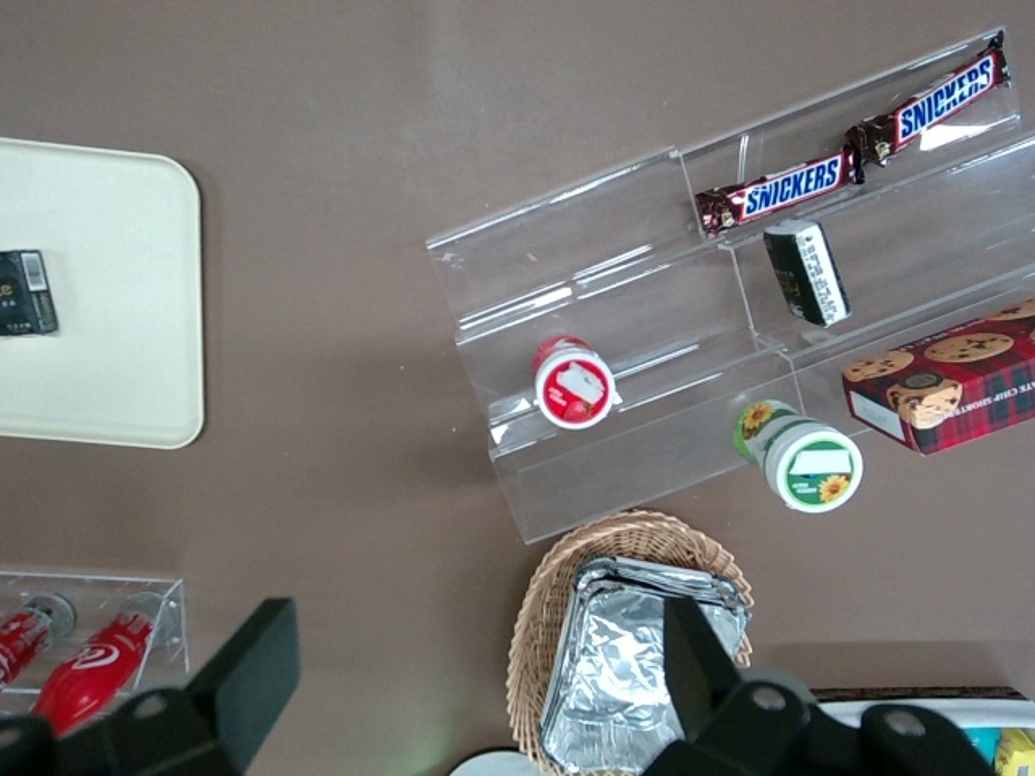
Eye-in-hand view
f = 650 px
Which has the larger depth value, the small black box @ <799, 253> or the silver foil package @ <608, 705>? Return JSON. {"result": "silver foil package"}
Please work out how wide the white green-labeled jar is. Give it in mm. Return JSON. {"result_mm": 47}
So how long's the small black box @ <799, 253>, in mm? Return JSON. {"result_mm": 76}
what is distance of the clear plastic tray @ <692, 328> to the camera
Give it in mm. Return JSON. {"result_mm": 574}
